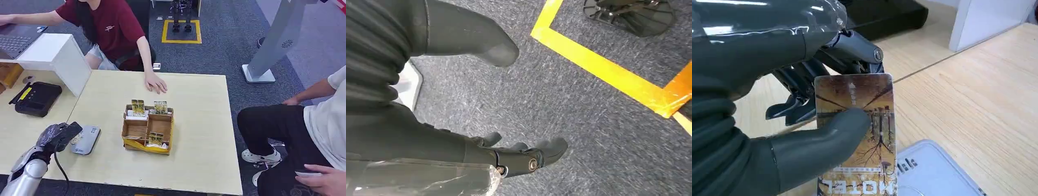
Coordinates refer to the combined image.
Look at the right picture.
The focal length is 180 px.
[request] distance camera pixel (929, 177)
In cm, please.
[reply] 12.5 cm.
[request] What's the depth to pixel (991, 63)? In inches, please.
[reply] 10.4 in.
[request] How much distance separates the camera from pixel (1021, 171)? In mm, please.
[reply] 149 mm.
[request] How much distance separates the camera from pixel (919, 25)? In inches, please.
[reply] 14.5 in.
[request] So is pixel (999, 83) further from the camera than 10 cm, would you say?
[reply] Yes.
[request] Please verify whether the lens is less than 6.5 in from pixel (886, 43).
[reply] No.
